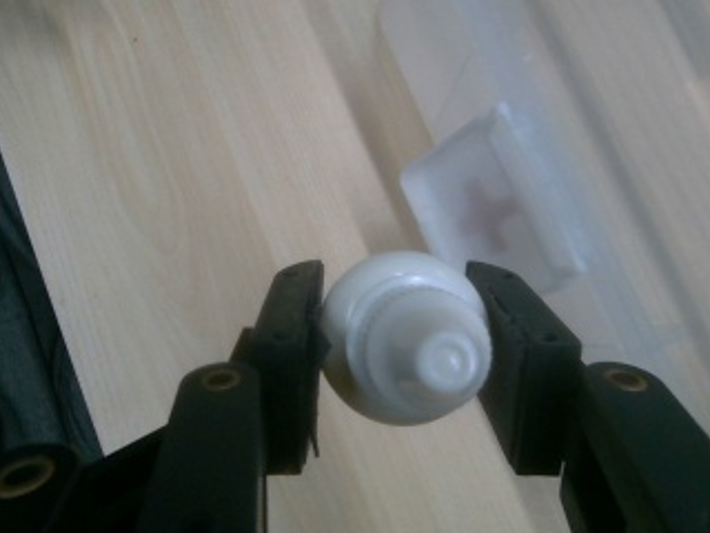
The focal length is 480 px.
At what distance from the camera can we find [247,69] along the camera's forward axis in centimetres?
25.9

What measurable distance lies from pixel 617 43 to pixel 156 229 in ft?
0.904

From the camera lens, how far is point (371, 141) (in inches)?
10.19

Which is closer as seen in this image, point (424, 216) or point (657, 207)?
point (424, 216)

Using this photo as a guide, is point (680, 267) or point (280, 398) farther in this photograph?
point (680, 267)

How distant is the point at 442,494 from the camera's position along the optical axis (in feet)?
0.778

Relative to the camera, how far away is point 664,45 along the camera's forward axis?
277mm

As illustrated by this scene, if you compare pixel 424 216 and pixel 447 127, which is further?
pixel 447 127

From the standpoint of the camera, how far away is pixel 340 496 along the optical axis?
234 millimetres

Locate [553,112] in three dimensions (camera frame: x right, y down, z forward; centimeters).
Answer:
(11.0, -8.5, 26.7)

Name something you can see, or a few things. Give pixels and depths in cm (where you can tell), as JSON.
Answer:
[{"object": "white bottle", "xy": [407, 338], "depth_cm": 7.6}, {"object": "clear plastic bin", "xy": [657, 167]}]

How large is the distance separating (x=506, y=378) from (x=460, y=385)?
1.2 centimetres

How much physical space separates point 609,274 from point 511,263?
0.349ft

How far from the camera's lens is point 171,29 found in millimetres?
260

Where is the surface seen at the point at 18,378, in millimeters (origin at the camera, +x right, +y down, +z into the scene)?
(-223, 74, 314)

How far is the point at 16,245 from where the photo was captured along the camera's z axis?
328mm

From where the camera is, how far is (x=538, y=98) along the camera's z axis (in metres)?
0.268

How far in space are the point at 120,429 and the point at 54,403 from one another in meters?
0.124
